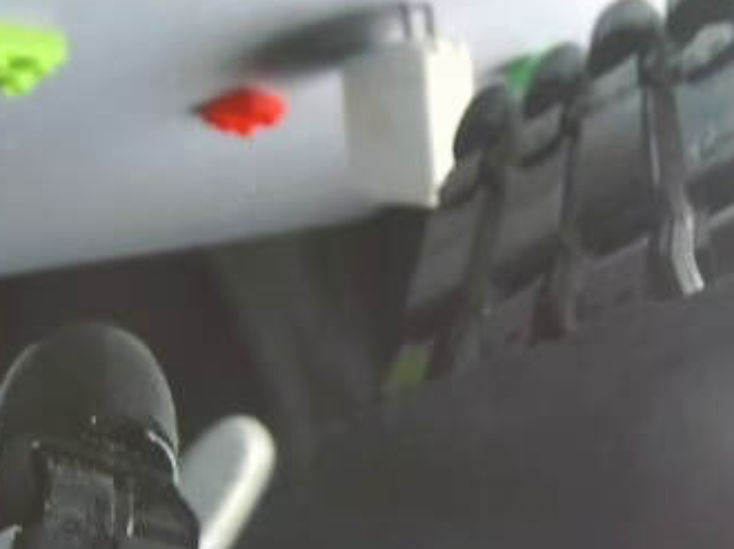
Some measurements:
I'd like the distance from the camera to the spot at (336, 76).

45.7 centimeters

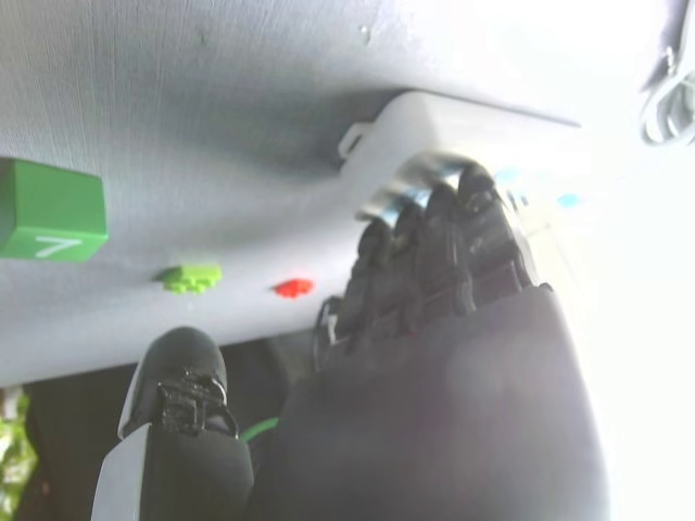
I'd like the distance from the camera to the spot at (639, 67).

20.7 centimeters

